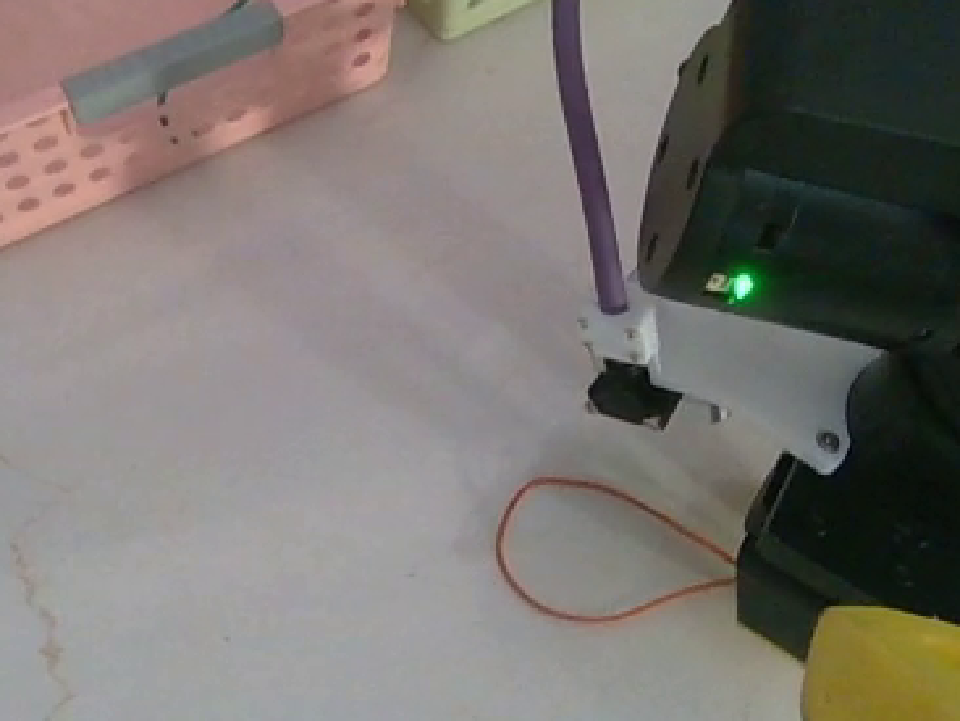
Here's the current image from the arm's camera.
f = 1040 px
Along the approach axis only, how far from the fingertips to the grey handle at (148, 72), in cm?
27.4 cm forward.
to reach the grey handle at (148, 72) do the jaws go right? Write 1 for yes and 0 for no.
0
